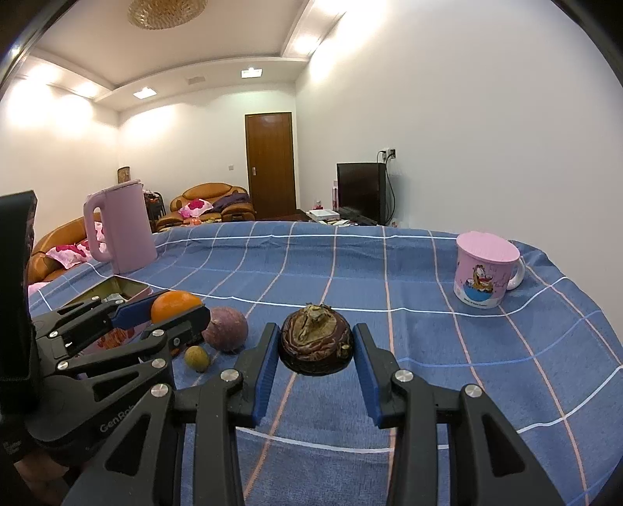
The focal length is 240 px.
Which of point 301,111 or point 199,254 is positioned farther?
point 301,111

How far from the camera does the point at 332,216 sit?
221.8 cm

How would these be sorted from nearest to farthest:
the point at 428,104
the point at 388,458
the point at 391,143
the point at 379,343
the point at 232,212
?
the point at 388,458
the point at 379,343
the point at 428,104
the point at 391,143
the point at 232,212

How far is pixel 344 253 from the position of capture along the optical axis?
0.420m

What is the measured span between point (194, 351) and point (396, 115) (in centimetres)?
176.4

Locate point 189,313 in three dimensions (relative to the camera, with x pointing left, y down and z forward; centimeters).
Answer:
(8.0, 2.9, 13.6)

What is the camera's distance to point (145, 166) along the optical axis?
3366 mm

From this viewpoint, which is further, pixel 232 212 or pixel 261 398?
pixel 232 212

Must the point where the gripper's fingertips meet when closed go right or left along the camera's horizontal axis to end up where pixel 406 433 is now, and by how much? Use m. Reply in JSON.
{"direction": "right", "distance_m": 0.024}

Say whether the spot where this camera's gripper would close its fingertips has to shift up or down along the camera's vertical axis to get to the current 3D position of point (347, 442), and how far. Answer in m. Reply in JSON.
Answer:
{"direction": "down", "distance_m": 0.090}

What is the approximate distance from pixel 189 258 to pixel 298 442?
1.534 feet

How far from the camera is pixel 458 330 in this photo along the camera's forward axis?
244 mm

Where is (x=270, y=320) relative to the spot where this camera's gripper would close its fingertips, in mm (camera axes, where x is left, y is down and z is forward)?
(56, 29, 159)

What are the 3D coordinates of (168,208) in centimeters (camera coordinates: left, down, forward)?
(273.8, -112.3, 378.4)

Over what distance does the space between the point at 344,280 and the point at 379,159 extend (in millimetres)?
1649

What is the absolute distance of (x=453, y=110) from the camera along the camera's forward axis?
0.886m

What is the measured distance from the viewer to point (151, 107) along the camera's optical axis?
2.960 meters

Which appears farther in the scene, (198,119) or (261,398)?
(198,119)

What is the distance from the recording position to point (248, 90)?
3.478m

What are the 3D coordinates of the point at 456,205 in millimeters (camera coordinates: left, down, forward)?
(-753, -329, 1073)

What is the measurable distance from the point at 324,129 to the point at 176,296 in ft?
10.266

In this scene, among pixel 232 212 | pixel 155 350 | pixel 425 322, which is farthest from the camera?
pixel 232 212

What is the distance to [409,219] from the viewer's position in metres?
1.526

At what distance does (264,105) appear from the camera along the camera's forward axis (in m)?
3.687

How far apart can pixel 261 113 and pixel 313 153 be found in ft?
5.186

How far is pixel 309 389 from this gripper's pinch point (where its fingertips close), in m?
0.091

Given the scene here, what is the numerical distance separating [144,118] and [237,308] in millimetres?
5039
